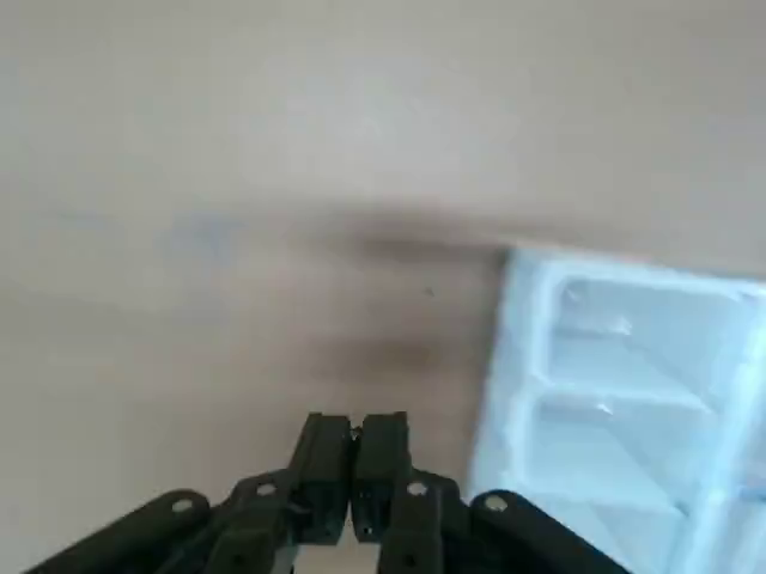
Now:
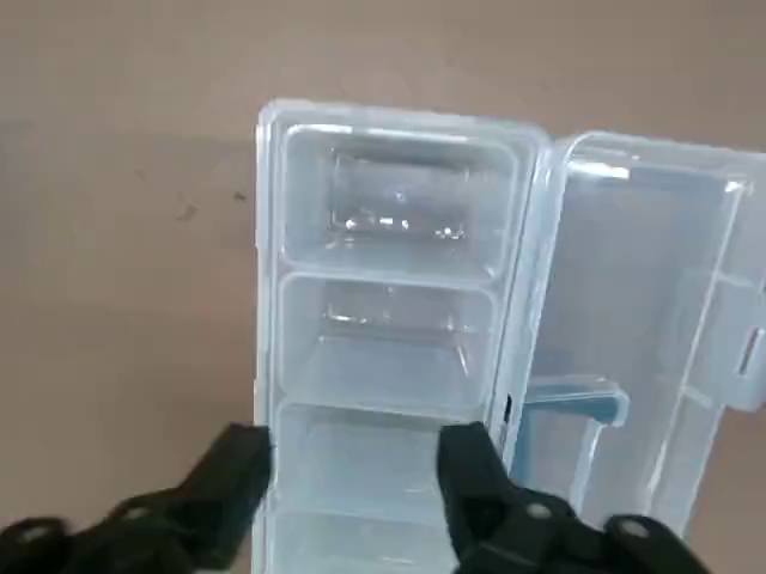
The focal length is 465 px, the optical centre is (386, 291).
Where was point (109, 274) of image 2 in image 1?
[297, 352]
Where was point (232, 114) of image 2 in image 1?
[427, 218]
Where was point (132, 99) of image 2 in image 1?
[337, 203]
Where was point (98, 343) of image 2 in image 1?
[279, 413]
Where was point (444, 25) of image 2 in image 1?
[620, 152]
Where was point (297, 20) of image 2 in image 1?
[493, 143]
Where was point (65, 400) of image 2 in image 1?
[240, 462]
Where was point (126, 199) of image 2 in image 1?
[321, 288]
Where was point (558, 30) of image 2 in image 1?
[718, 159]
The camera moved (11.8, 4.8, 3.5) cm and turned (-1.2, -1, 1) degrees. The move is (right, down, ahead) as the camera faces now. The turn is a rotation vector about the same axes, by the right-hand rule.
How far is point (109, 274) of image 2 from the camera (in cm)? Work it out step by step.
In image 1: (297, 352)
Lens distortion: small
With the camera's turn undone = (297, 352) rotated by (1.2, 1, -1) degrees = (307, 343)
Shift in x = 307 - 109 = 198 px
Pixels from centre = 307 - 386 = -79 px
Depth = (focal length × move right - pixels from centre × move ahead) / shift = (465 × 11.8 - (-79) × 3.5) / 198 = (5487 - (-276.5)) / 198 = 5763.5 / 198 = 29.1 cm
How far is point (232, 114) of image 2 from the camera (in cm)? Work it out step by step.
In image 1: (427, 218)
Lens distortion: small
With the camera's turn undone = (427, 218) rotated by (1.2, 1, -1) degrees = (434, 207)
Shift in x = 434 - 232 = 202 px
Pixels from centre = 434 - 386 = 48 px
Depth = (focal length × move right - pixels from centre × move ahead) / shift = (465 × 11.8 - 48 × 3.5) / 202 = (5487 - 168) / 202 = 5319 / 202 = 26.3 cm
